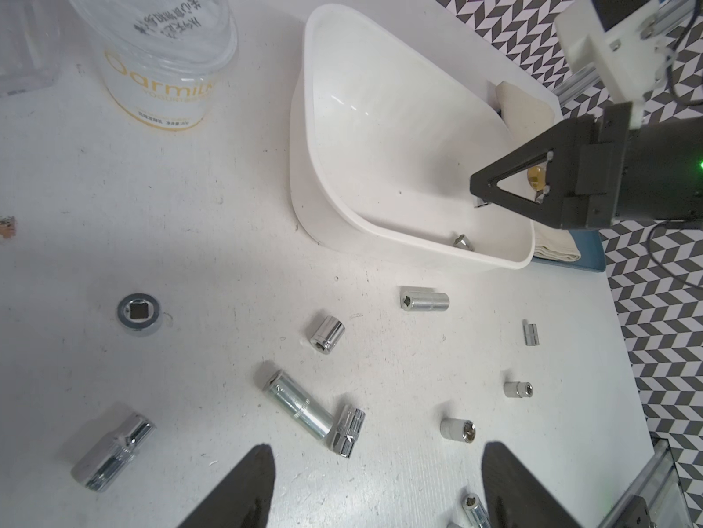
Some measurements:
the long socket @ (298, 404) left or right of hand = Left.
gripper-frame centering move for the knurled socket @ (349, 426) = Left: 0.5 centimeters and down: 8.6 centimeters.
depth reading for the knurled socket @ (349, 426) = 19.9 centimeters.
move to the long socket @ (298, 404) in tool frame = Left: 3.6 centimeters, down: 6.0 centimeters and forward: 6.7 centimeters.
